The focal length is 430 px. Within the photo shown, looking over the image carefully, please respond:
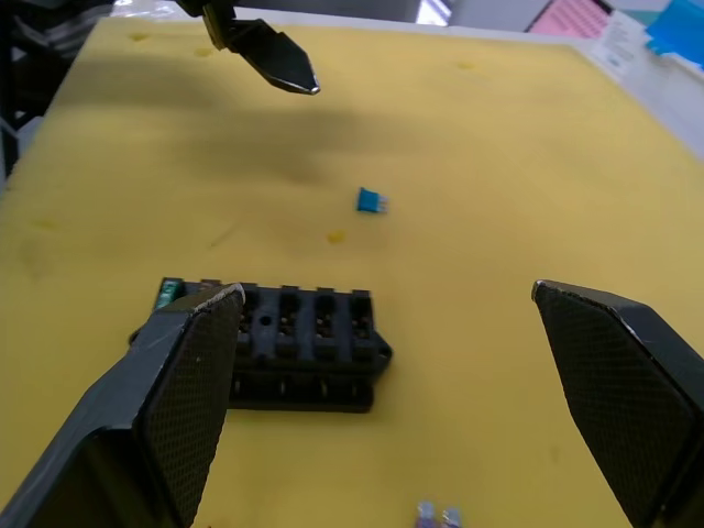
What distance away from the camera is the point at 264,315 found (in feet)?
0.559

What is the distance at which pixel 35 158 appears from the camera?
25.9 cm

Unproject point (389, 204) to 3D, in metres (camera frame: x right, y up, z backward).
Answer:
(0.023, 0.036, -0.272)

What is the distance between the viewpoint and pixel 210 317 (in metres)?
0.079

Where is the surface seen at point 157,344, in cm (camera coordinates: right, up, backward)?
(-3.1, -1.3, -6.7)

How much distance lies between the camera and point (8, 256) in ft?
0.678

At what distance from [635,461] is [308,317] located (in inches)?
4.82

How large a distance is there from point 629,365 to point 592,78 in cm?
51.3

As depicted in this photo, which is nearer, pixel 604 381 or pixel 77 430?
pixel 77 430

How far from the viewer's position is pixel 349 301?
0.589ft

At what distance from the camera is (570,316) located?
88 millimetres

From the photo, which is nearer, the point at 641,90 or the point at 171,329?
the point at 171,329

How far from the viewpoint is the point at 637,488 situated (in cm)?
6.9

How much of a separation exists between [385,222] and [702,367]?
203mm

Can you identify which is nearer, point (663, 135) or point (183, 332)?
point (183, 332)

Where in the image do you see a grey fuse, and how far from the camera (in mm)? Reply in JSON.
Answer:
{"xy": [424, 512], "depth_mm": 154}

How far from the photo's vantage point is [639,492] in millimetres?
68
